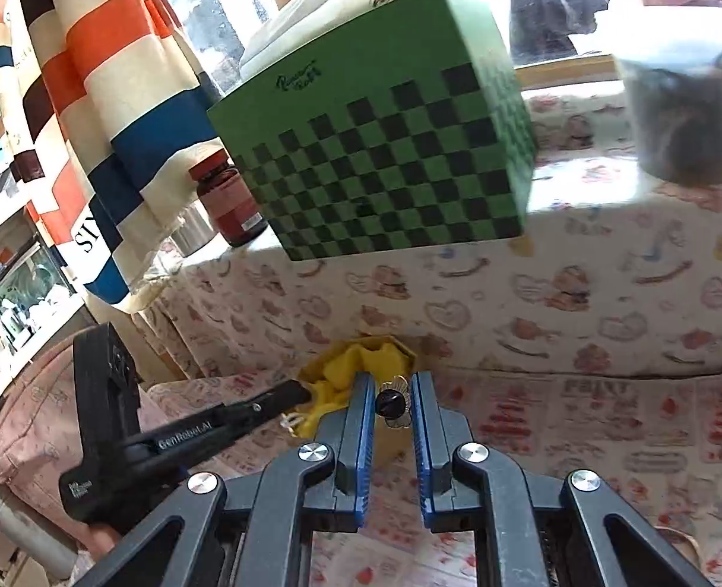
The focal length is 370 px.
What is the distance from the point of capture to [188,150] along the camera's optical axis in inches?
13.24

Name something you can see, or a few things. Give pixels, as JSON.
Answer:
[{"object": "striped curtain", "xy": [95, 41]}]

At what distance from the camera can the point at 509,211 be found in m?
0.169

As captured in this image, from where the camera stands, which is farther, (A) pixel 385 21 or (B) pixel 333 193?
(B) pixel 333 193

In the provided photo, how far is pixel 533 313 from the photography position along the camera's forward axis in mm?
232

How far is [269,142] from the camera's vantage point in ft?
0.678

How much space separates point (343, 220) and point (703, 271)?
9.07 inches

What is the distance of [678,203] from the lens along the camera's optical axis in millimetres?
136

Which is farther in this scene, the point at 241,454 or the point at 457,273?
the point at 241,454

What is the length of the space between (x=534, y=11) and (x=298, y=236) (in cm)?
45.4

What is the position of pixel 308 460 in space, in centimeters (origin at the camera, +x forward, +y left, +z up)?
(7.5, 1.2, -3.7)

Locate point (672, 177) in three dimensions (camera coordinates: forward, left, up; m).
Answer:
(0.146, -0.180, 0.068)

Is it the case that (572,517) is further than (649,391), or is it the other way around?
(649,391)

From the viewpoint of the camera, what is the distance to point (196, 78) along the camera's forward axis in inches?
12.31

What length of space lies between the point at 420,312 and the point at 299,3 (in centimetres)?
24.7

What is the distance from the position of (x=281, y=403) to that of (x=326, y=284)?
0.116 m

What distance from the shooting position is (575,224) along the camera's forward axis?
17.7 centimetres

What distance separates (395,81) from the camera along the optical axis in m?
0.148
